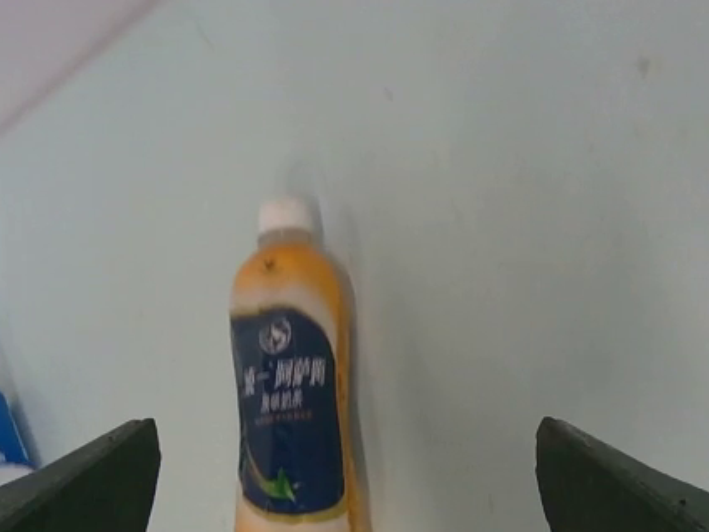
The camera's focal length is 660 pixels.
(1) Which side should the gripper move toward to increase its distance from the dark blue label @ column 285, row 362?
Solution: right
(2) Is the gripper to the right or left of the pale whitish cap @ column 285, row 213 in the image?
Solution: right
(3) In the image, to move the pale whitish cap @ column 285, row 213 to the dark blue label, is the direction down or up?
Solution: down
